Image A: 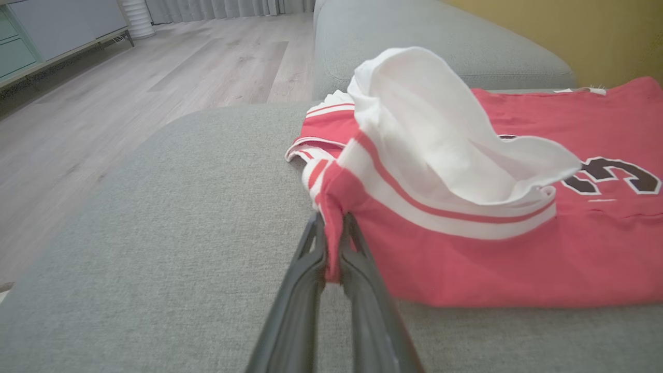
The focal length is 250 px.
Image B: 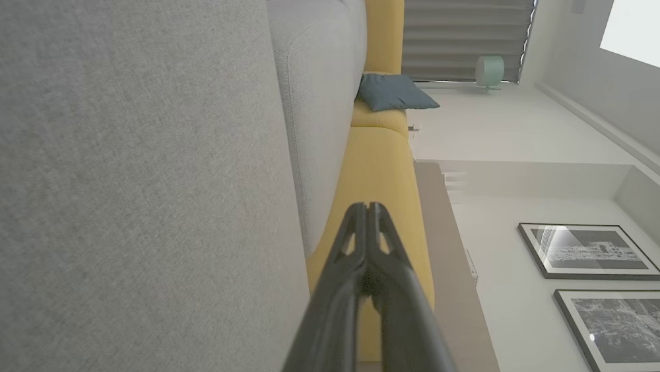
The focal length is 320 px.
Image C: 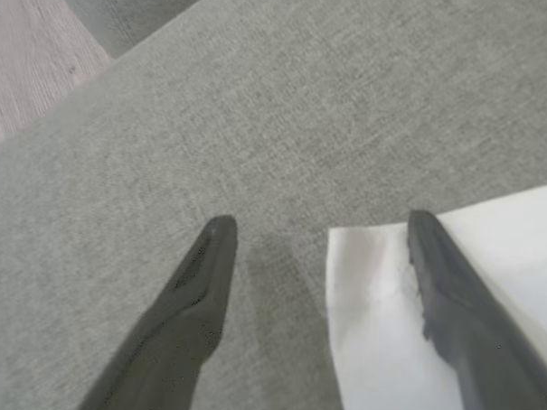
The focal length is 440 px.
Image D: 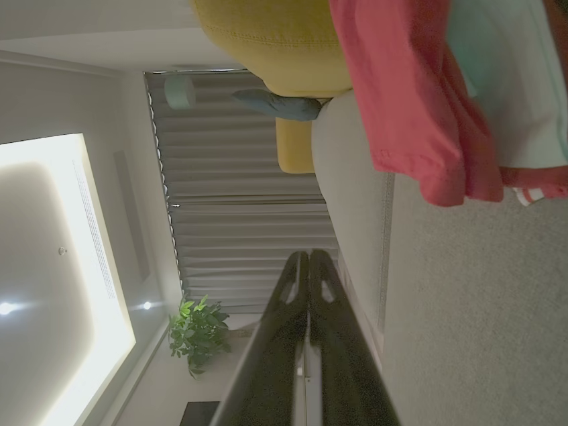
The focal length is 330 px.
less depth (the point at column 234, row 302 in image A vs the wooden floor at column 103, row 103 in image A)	point at column 234, row 302 in image A
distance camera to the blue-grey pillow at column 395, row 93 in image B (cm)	193.2
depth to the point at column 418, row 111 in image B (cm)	283.6
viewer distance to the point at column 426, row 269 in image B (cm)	92.6
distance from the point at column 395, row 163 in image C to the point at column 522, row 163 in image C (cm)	2.8
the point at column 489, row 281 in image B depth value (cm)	153.7
